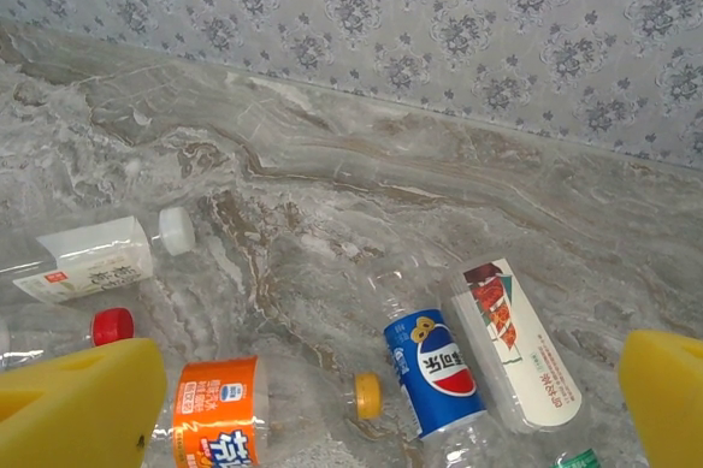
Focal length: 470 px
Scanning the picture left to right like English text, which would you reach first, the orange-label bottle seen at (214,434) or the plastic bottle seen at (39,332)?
The plastic bottle
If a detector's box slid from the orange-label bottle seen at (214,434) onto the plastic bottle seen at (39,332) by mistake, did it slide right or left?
Left
